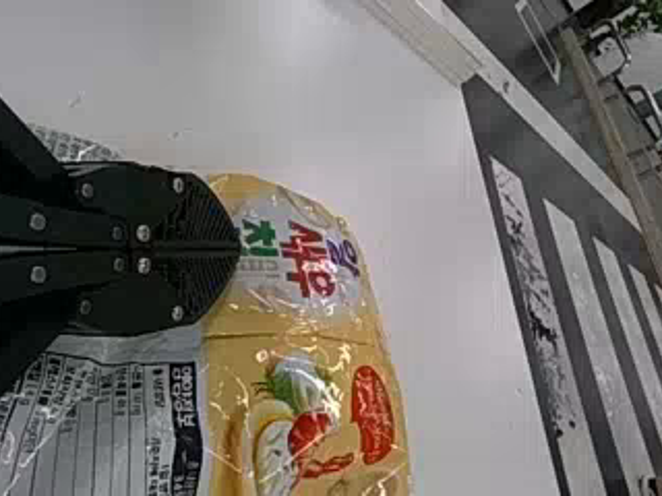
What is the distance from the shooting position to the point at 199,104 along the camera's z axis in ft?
0.988

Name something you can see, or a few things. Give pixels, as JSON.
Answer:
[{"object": "bag", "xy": [290, 342]}]

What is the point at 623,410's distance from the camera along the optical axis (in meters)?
2.666

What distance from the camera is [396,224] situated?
1.299 feet

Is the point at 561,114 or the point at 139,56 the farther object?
the point at 561,114

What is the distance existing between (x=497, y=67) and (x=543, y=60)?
6.692 ft

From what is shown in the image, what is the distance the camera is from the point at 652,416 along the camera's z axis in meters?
3.018

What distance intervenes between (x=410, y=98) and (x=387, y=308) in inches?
11.08

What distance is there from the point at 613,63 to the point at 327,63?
8898 mm

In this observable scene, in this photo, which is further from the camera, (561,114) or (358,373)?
(561,114)

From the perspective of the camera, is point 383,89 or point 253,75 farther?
point 383,89

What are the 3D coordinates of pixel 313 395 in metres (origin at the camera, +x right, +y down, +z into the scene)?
(-0.007, 0.062, 0.190)

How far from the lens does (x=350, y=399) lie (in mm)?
202

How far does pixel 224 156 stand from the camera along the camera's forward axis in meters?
0.299

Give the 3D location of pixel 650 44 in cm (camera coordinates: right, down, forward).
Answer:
(795.6, -509.3, 1039.1)

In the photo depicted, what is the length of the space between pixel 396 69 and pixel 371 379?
410 mm

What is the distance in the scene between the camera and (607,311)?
3.218 metres

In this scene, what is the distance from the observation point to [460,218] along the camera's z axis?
0.479 metres
